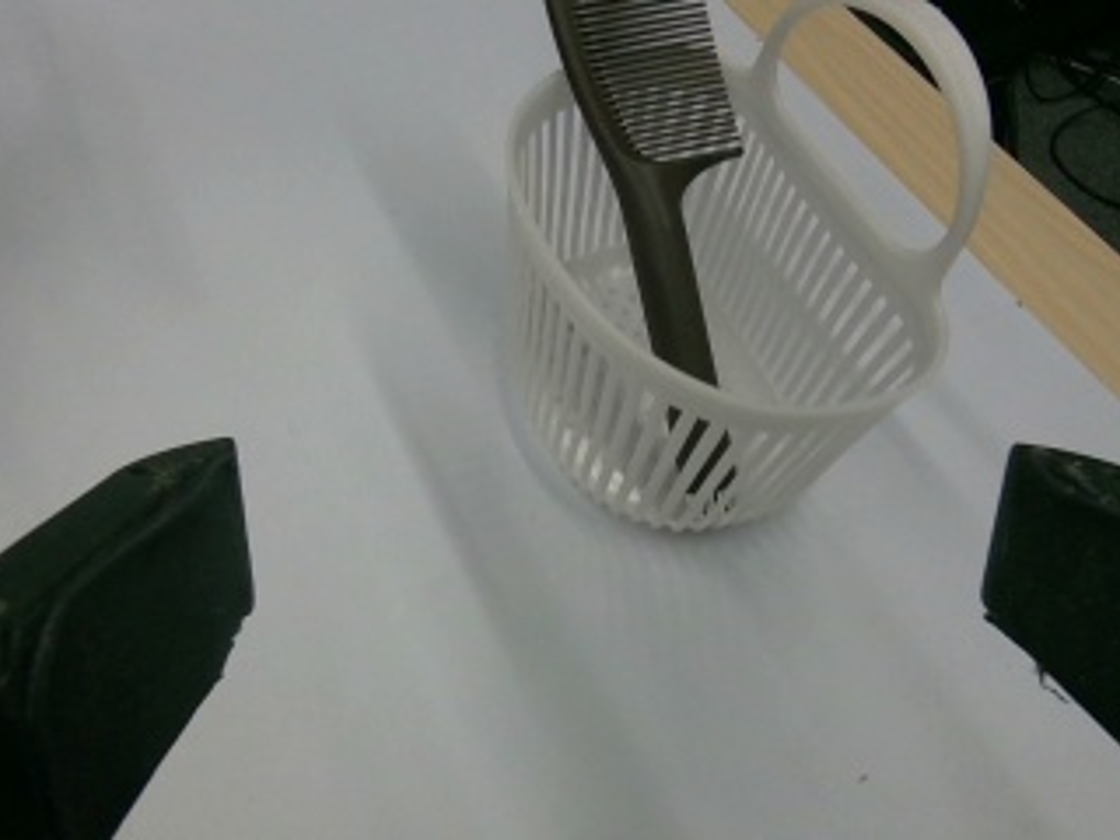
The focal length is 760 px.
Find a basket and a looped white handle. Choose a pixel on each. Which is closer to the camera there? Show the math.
Basket: pixel (691, 453), depth ~ 20.8 cm
Looped white handle: pixel (943, 40), depth ~ 17.5 cm
Compare the depths: 17.5 < 20.8
Answer: looped white handle
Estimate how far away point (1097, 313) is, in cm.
34.9
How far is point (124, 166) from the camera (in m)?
0.326
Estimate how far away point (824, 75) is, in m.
0.406
